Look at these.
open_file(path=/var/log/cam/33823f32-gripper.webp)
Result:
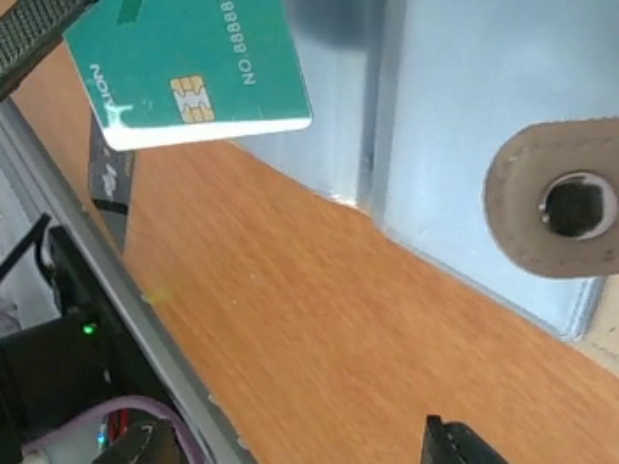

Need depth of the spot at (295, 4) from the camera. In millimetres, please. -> 176 mm
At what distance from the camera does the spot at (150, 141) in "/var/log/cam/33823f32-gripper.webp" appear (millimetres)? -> 160 mm
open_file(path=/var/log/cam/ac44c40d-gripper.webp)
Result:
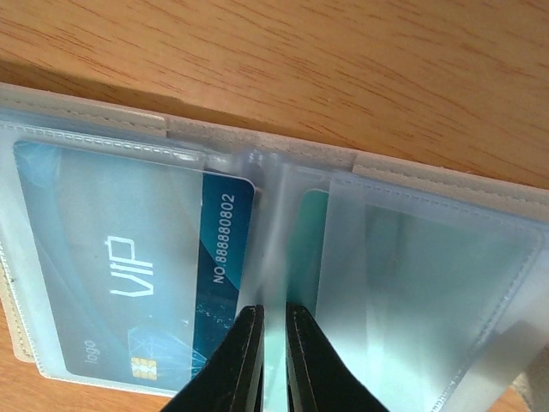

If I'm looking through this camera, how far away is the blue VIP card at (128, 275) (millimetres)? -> 91 mm
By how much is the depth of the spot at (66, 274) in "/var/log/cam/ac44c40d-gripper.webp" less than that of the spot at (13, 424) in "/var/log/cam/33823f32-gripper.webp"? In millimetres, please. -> 283 mm
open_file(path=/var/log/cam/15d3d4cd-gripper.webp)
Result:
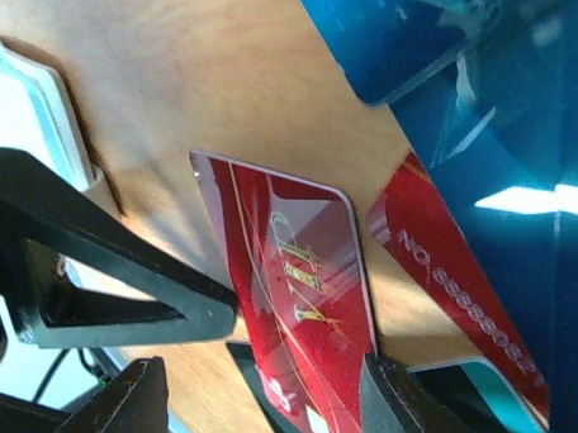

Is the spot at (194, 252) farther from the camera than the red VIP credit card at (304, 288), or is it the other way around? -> the spot at (194, 252)
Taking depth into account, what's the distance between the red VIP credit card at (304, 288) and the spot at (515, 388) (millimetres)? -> 45 mm
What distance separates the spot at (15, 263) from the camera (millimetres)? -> 137 mm
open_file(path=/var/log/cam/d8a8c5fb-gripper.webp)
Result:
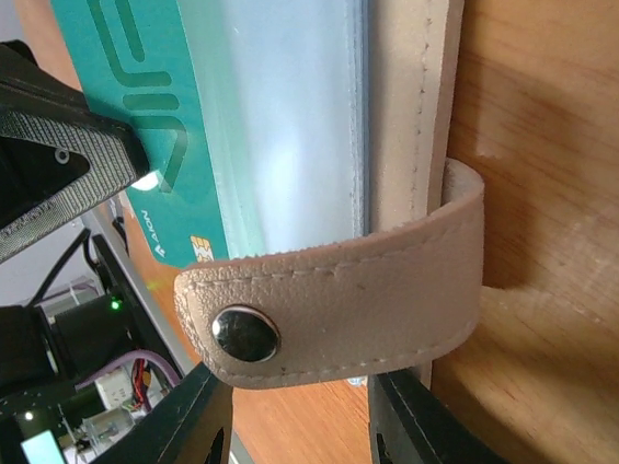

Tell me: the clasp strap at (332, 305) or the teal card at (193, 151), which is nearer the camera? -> the clasp strap
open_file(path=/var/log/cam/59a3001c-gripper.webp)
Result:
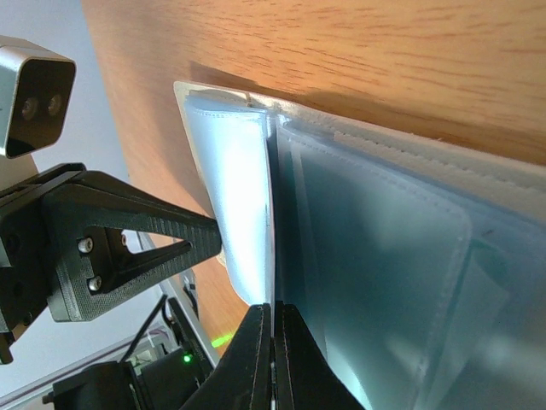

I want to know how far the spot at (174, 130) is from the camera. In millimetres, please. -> 210 mm
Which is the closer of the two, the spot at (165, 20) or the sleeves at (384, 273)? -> the sleeves at (384, 273)
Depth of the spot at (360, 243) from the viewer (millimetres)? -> 85 mm
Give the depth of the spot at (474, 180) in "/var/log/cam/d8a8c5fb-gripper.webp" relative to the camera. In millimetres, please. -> 61 mm
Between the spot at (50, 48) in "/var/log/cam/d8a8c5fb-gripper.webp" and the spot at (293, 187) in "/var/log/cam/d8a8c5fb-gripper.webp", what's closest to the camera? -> the spot at (293, 187) in "/var/log/cam/d8a8c5fb-gripper.webp"
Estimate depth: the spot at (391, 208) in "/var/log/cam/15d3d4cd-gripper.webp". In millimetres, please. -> 73 mm
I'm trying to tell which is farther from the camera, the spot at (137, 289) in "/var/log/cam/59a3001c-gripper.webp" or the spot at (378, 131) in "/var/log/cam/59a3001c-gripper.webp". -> the spot at (137, 289) in "/var/log/cam/59a3001c-gripper.webp"
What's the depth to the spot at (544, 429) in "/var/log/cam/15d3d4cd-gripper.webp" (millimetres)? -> 71 mm
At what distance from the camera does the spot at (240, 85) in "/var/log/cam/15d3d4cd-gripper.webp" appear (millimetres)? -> 89 mm
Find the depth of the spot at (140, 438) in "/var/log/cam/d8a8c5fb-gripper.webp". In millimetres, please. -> 60 mm
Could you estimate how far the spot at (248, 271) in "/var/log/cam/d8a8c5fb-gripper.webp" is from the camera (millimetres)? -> 55 mm
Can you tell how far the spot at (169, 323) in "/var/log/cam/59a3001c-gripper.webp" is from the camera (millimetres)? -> 454 mm
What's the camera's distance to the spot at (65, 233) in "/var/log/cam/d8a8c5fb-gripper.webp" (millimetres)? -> 661 mm
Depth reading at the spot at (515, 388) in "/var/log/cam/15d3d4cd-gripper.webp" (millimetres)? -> 71 mm
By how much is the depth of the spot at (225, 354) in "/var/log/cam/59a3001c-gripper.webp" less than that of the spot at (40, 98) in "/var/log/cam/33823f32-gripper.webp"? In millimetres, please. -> 380 mm
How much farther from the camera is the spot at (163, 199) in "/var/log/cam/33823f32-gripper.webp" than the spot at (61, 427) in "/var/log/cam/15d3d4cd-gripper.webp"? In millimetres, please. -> 247 mm
